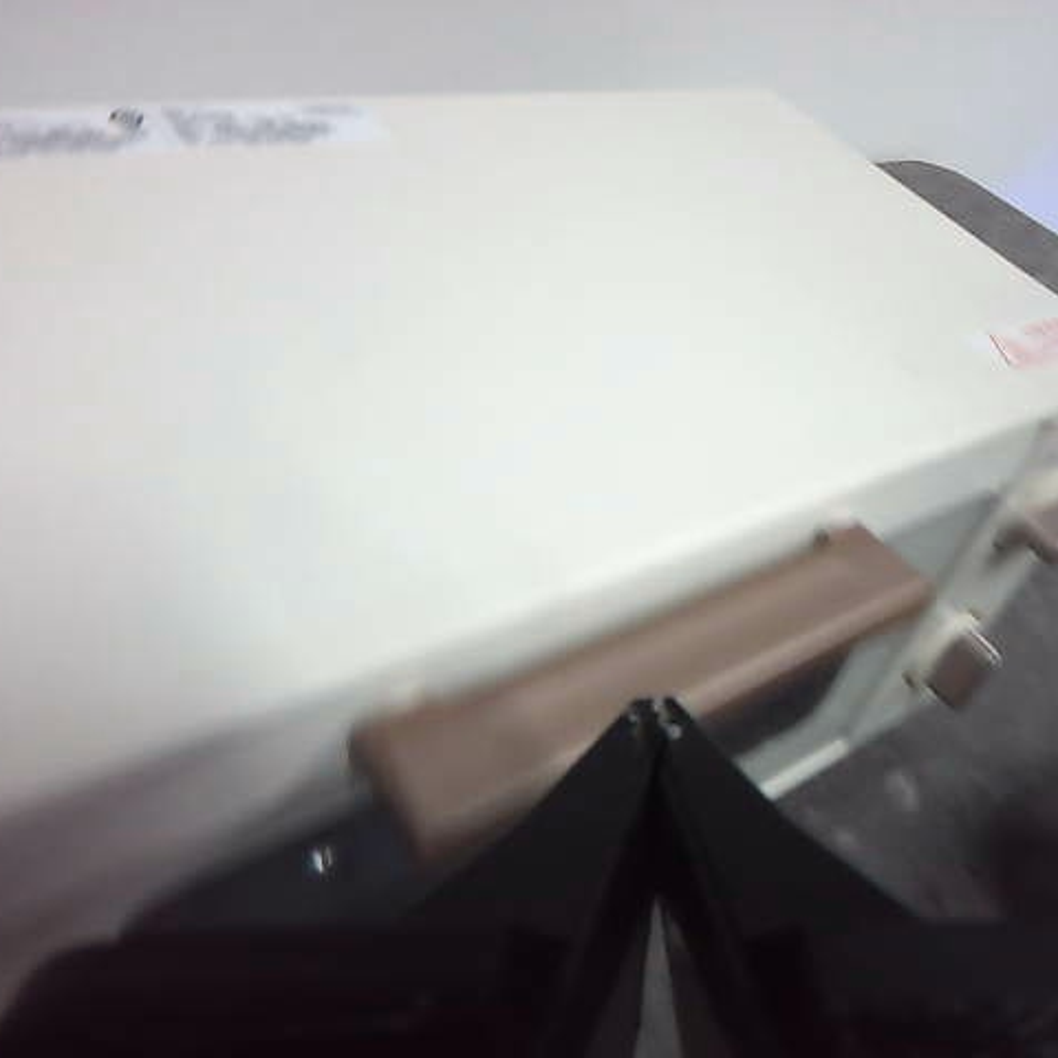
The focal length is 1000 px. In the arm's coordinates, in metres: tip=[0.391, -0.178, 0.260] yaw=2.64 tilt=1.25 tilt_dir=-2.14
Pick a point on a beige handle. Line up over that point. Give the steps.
Beige handle: pixel (649, 673)
Where the gripper would land: (602, 942)
Gap right in the image: about 0.009 m
Gap up in the image: about 0.065 m
Image right, in the arm's axes = (cos(yaw), sin(yaw)) = (cos(2.64), sin(2.64)) = (-0.877, 0.481)
Image up, in the arm's axes = (-sin(yaw), cos(yaw)) = (-0.481, -0.877)
Move = gap right * image right + gap up * image up = 0.009 * (-0.877, 0.481) + 0.065 * (-0.481, -0.877) = (-0.039, -0.053) m
Goal = tip + move = (0.391, -0.178) + (-0.039, -0.053) = (0.352, -0.231) m
Length of the move = sqrt((-0.039)^2 + (-0.053)^2) = 0.066 m
Lined up to begin with (within 0.02 m)? 0.066 >= 0.02, so no
